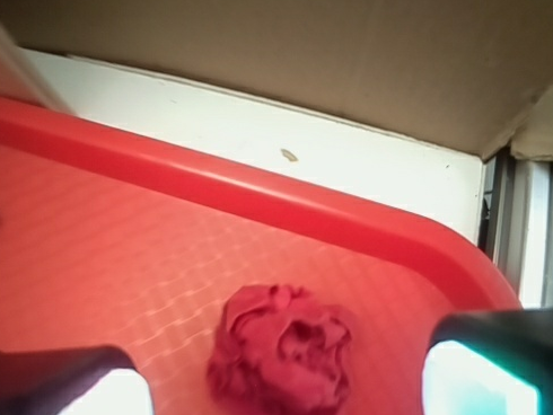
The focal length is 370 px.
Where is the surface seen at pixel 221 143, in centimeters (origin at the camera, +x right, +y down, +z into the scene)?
(-2.6, -3.0, 17.6)

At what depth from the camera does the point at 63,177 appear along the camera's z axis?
0.164 m

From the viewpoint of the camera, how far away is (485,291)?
5.43 inches

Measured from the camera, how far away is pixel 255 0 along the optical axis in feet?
0.451

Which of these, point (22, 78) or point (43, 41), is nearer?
point (22, 78)

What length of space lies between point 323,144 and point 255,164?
0.034 metres

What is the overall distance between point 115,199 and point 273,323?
9.3cm

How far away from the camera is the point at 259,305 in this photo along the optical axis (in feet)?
0.378

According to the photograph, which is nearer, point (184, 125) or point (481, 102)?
point (481, 102)

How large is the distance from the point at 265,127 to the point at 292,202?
0.162 feet

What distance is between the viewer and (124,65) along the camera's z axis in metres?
0.187

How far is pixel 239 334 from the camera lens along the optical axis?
11.4 centimetres

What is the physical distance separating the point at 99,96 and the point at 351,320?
0.156m

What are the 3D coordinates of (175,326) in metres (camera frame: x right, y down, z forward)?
(-0.040, 0.046, 0.144)

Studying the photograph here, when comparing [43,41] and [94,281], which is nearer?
[94,281]

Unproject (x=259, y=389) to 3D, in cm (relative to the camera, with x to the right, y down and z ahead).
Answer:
(-0.6, 5.6, 11.3)

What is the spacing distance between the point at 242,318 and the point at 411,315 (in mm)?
74

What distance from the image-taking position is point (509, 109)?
149 mm

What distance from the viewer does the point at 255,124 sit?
0.590 feet

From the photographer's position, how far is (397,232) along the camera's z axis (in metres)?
0.144

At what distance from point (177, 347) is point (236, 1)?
0.133m
